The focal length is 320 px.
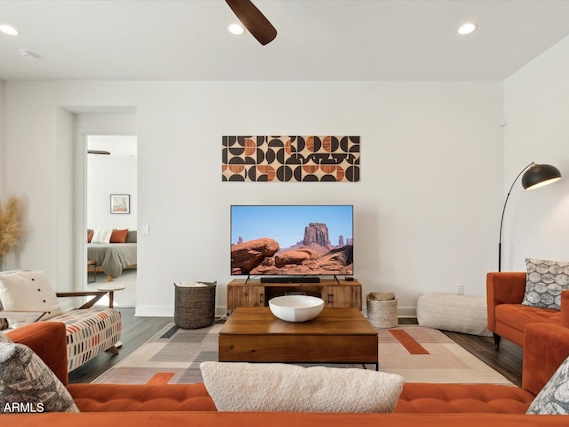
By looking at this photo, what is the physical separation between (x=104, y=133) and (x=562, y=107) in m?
5.08

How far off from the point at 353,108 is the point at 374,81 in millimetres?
406

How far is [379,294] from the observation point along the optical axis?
141 inches

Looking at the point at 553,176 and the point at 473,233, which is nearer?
the point at 553,176

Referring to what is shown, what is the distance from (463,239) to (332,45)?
8.56 ft

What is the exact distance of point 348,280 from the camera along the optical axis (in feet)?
11.8

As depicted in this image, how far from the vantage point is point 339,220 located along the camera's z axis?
11.7 ft

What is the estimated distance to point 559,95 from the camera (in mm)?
2943

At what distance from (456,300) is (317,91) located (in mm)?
2771

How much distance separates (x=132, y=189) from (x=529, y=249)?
26.3 ft

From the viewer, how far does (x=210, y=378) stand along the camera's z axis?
2.56 feet

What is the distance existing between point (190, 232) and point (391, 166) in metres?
2.51

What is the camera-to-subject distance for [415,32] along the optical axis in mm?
2809

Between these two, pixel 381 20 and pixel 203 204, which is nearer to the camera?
pixel 381 20

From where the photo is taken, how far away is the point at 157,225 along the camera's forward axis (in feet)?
12.6

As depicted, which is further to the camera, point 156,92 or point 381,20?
point 156,92

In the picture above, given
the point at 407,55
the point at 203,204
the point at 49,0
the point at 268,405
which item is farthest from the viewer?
the point at 203,204

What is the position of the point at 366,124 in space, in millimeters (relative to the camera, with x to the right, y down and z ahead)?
(978, -1058, 3800)

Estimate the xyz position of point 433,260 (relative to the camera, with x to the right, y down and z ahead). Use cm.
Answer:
(176, 55, 374)

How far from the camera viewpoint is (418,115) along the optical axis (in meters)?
3.78

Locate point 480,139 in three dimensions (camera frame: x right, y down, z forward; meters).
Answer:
(2.32, -0.87, 3.74)

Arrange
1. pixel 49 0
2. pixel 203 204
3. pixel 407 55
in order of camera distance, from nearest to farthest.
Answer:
pixel 49 0
pixel 407 55
pixel 203 204

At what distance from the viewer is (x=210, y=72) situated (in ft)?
11.9
